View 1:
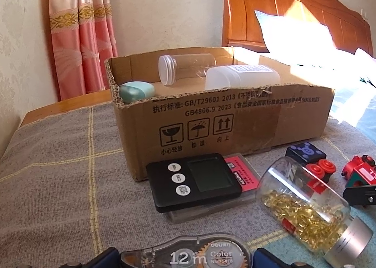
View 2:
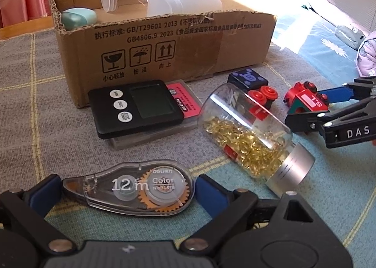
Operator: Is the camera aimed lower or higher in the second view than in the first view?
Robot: lower
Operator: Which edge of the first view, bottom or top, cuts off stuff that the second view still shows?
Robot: bottom
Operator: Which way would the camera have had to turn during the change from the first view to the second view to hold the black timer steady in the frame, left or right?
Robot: left
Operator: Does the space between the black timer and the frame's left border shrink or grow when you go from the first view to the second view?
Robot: shrink
